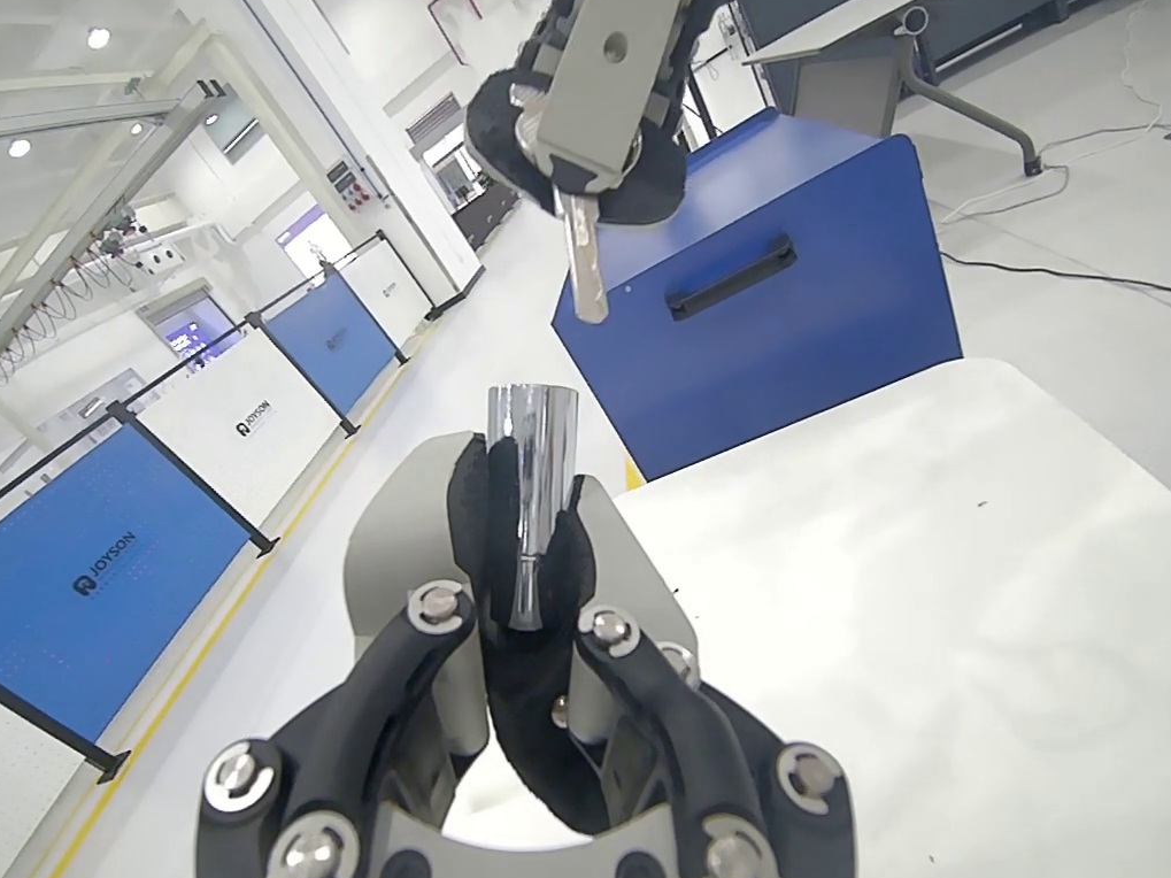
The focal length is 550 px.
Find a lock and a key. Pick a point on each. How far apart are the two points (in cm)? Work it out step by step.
Lock: at (530, 495), depth ≈ 11.8 cm
Key: at (583, 259), depth ≈ 13.5 cm
Gap across the image ≈ 6.0 cm
Depth gap = 13.5 - 11.8 = 1.7 cm
Distance = √(gap across the image² + depth gap²) = √(6.0² + 1.7²) = 6.2 cm
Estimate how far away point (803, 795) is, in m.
0.071
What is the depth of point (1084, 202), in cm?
156.6
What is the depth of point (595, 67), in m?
0.118
